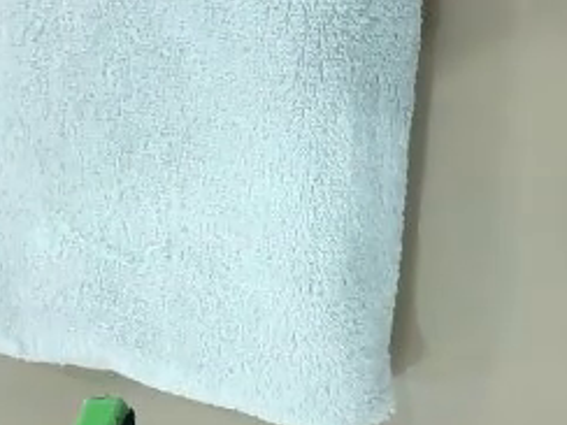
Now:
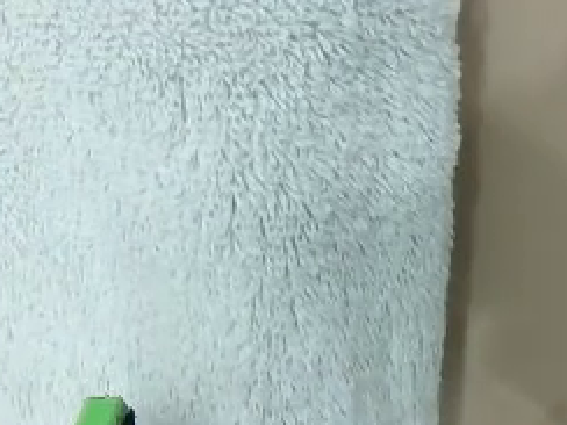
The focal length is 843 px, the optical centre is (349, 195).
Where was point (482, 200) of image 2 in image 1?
[443, 25]
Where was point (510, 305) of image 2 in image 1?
[459, 95]
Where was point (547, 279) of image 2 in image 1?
[483, 78]
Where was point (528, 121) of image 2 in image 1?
out of view
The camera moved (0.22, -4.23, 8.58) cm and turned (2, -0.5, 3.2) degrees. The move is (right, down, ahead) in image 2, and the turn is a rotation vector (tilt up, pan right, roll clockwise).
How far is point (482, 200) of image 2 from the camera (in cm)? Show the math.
Match in image 1: (443, 25)
Lens distortion: small
With the camera's turn undone = (443, 25) rotated by (-2, 0.5, -3.2) degrees = (441, 50)
Shift in y = 50 − 200 = -150 px
Pixels from centre = 50 − 195 = -145 px
Depth = (focal length × move down − pixels from centre × move ahead) ÷ shift = (843 × (-4.23) − (-145) × 8.58) ÷ (-150) = (-3565.89 − (-1244.1)) ÷ (-150) = -2321.79 ÷ (-150) = 15.5 cm
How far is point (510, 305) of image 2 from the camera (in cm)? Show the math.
Match in image 1: (459, 95)
Lens distortion: small
With the camera's turn undone = (459, 95) rotated by (-2, 0.5, -3.2) degrees = (461, 118)
Shift in y = 118 − 305 = -187 px
Pixels from centre = 118 − 195 = -77 px
Depth = (focal length × move down − pixels from centre × move ahead) ÷ shift = (843 × (-4.23) − (-77) × 8.58) ÷ (-187) = (-3565.89 − (-660.66)) ÷ (-187) = -2905.23 ÷ (-187) = 15.5 cm
